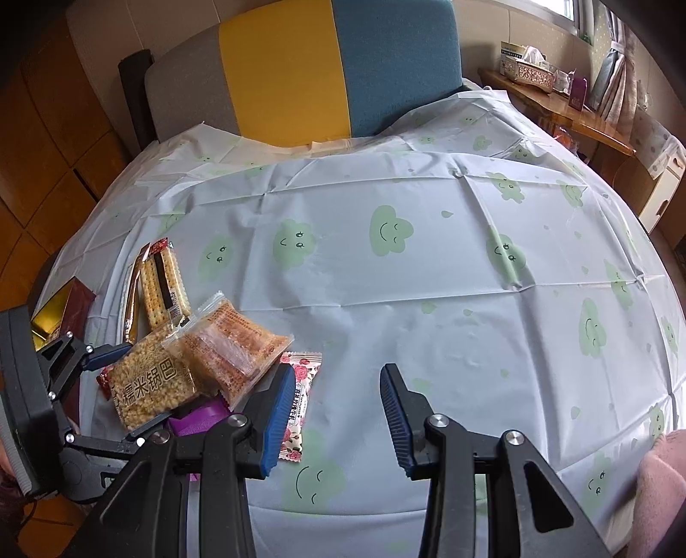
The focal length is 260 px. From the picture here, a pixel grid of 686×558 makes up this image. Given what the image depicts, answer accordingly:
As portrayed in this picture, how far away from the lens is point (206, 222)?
0.992 feet

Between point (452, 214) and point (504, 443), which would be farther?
point (452, 214)

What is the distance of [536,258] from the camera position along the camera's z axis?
0.212 metres

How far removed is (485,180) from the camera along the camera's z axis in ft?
0.902

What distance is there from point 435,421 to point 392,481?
0.109 m

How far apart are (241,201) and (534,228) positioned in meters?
0.363

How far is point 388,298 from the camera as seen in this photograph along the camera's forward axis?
217mm

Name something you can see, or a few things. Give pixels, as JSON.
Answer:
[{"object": "rose-print pack", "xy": [300, 399]}]

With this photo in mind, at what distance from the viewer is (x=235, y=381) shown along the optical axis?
0.572 ft

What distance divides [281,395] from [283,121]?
87.2 centimetres

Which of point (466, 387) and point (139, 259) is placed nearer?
point (466, 387)

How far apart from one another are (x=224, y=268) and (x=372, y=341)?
0.560 ft

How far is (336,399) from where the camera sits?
0.593 feet

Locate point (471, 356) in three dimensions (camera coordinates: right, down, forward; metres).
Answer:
(0.104, 0.043, 0.181)

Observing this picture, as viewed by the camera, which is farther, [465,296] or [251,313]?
[251,313]

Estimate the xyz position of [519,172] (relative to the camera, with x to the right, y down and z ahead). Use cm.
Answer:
(26.5, -18.4, 28.1)

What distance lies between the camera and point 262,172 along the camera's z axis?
1.123ft

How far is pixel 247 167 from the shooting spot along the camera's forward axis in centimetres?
58.4
